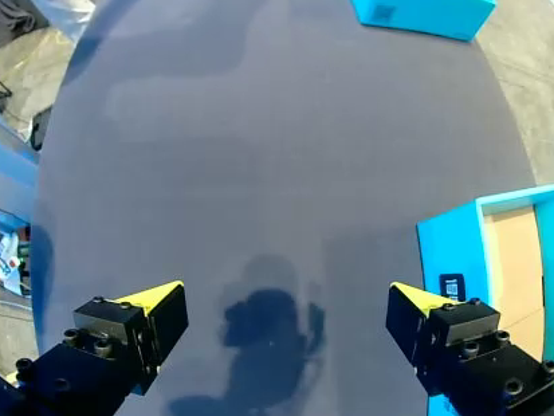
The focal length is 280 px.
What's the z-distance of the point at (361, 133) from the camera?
0.411 m.

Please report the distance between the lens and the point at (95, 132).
0.403 m.

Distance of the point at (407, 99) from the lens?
0.428 m.

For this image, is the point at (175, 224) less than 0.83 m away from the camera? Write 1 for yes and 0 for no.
1

